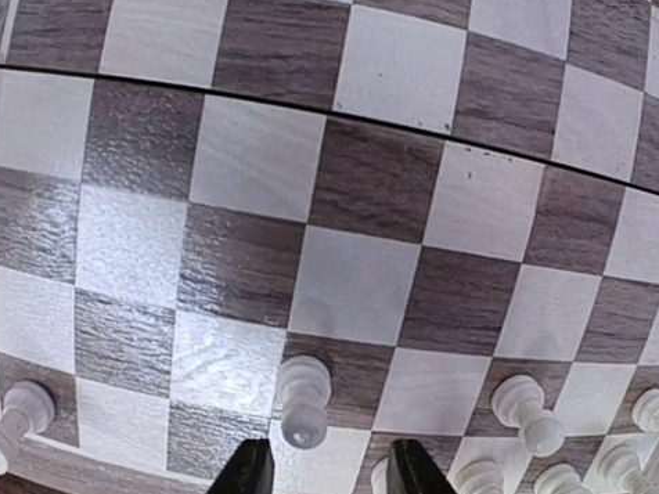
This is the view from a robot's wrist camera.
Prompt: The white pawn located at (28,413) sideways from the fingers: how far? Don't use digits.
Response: nine centimetres left

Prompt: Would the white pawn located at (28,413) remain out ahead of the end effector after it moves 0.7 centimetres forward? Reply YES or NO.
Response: YES

